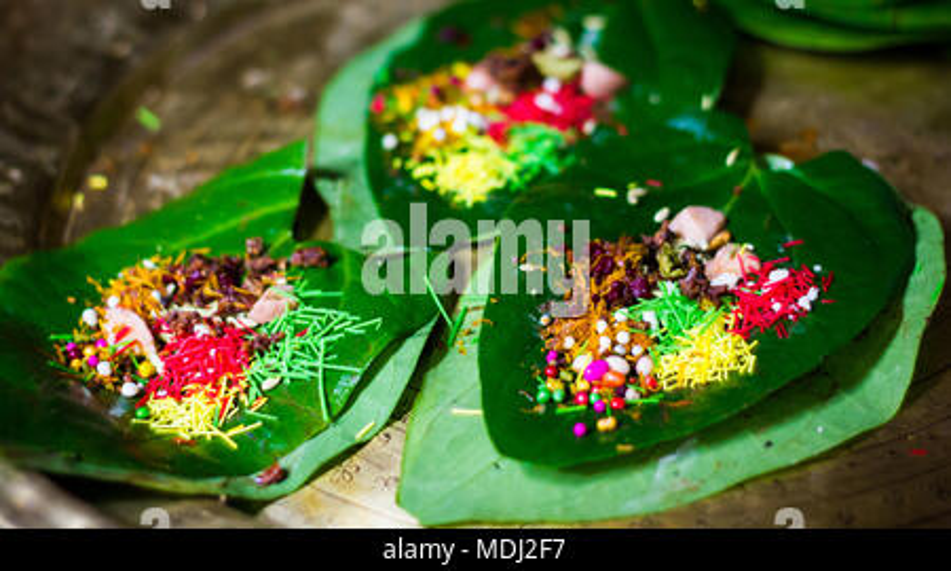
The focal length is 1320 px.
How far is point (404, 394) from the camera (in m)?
0.313
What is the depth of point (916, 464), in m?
0.294
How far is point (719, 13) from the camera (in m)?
0.387
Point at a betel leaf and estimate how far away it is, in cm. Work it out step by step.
Position in the image: (673, 466)
Edge pixels: (398, 495), (914, 356)
Apparent span = sqrt((914 - 398)**2 + (495 - 356)**2) = 534 px
True span ~ 12.0 cm
Distance = focal length * true span / apparent span = 1320 * 12.0 / 534 = 29.7 cm
